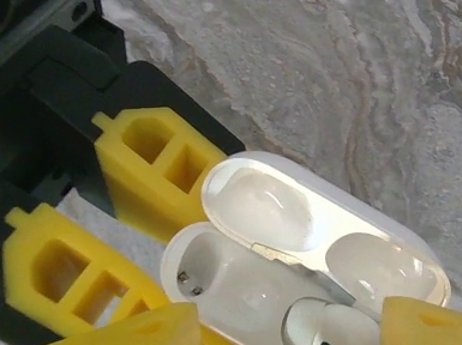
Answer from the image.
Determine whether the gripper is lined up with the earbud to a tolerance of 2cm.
yes
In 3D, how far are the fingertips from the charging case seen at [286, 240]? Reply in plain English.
The fingertips are 1.8cm from the charging case.
